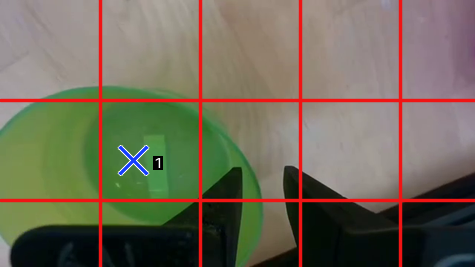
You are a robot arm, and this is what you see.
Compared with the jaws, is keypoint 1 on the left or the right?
left

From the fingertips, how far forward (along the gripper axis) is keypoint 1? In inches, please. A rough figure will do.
1 in

